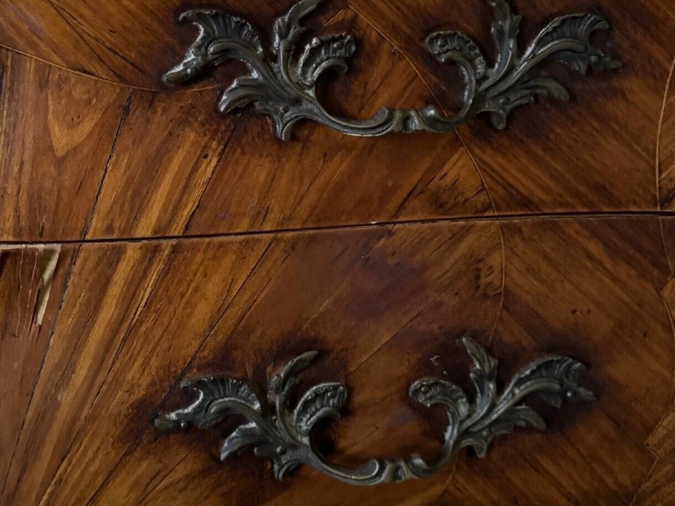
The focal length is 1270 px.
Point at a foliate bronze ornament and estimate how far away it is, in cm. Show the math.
Pixel: (319, 54)
Endpoints: (163, 75), (618, 64)
Apparent span = sqrt((618 - 163)^2 + (75 - 64)^2) = 455 px
Real span: about 18.3 cm
Distance from the camera = focal length * real span / apparent span = 1270 * 18.3 / 455 = 51.1 cm
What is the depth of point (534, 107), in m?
0.53
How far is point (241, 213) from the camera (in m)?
0.52
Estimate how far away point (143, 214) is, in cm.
51.8
